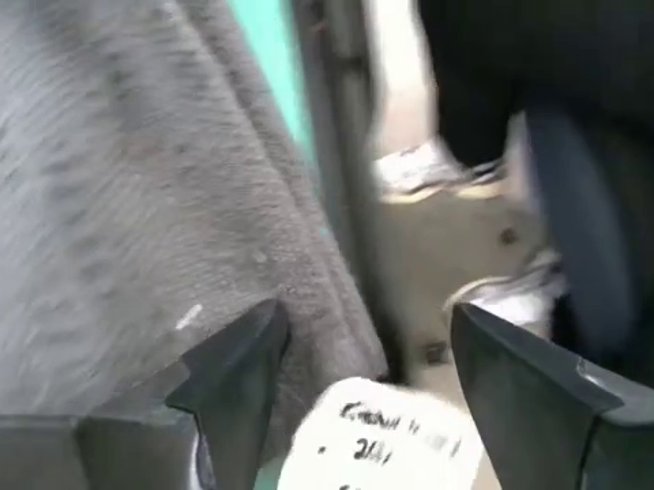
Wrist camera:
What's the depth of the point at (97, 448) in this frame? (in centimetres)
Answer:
3.8 cm.
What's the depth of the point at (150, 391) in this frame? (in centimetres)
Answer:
6.4 cm.
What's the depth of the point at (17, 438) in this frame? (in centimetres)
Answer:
3.5 cm.
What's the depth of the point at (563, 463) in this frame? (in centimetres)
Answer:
6.5 cm.
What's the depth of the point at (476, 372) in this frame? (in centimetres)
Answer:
9.1 cm.
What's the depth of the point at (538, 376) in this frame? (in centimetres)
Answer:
7.1 cm.
